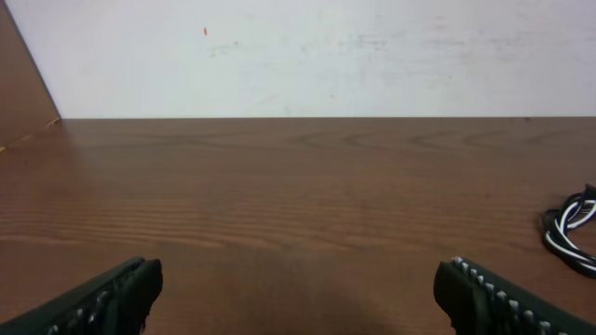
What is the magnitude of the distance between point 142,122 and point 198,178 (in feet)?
0.89

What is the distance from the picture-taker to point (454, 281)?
0.288 ft

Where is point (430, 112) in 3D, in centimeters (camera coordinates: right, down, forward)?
(25.7, -11.0, 59.4)

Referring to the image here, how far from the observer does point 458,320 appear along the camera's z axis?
3.38 inches

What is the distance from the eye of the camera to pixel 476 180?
1.353ft

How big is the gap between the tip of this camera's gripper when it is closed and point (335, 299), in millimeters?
194

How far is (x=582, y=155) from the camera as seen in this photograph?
462mm

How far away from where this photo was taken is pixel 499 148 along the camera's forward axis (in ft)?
1.60

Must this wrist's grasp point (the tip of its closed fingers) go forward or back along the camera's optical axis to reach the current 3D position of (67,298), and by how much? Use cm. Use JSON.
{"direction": "back", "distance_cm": 2.9}

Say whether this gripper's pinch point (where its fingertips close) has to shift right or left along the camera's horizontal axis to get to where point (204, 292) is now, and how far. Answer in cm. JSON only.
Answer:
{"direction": "left", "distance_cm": 8.7}

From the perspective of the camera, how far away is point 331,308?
0.856ft

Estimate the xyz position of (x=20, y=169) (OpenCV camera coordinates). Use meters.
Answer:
(-0.439, 0.003, 0.469)

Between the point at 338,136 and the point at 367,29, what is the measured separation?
19.2cm

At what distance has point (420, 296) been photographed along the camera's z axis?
26.8cm

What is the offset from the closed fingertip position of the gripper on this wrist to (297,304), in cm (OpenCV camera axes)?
(-0.1, 8.6, 16.9)

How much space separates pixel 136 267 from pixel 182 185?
355 millimetres

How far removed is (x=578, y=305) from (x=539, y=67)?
18.03 inches

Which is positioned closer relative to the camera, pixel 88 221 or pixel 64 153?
pixel 88 221

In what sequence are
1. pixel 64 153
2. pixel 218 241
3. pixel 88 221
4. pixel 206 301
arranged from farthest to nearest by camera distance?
pixel 64 153
pixel 88 221
pixel 218 241
pixel 206 301

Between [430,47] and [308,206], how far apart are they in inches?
14.81

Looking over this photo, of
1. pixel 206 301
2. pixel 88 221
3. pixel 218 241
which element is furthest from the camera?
pixel 88 221

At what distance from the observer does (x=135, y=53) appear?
0.56 meters

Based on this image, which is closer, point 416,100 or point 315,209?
point 315,209

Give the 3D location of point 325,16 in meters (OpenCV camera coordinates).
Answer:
(0.043, -0.259, 0.515)

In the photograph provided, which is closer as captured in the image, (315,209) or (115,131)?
(315,209)

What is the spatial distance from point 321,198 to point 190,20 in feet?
1.30

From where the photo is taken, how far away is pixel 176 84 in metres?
0.59
